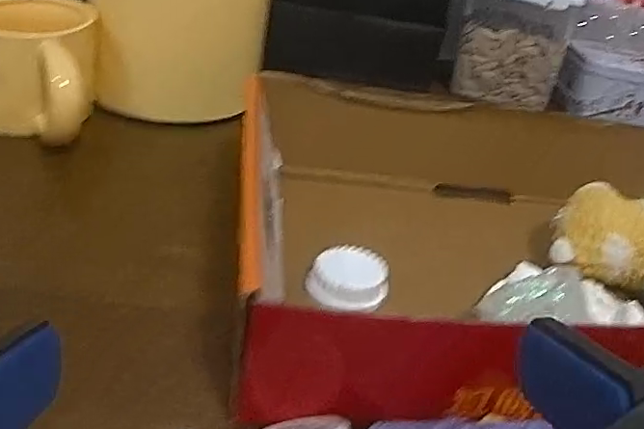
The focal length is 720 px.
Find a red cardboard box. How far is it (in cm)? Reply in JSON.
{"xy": [392, 356], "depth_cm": 26.4}
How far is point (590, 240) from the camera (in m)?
0.39
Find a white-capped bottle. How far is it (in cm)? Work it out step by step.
Location: (347, 274)
Edges: (307, 272), (389, 284)
Size in pixels = sqrt((389 - 307)^2 + (284 - 272)^2) = 83 px
Physical size: about 4.2 cm
Distance from the camera = focal length * physical size / size in pixels = 720 * 4.2 / 83 = 36.4 cm
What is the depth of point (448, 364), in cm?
26.7
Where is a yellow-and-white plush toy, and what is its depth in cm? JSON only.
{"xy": [632, 240], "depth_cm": 38.4}
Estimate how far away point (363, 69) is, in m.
0.66
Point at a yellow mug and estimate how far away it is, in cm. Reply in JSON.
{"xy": [31, 61], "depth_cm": 44.9}
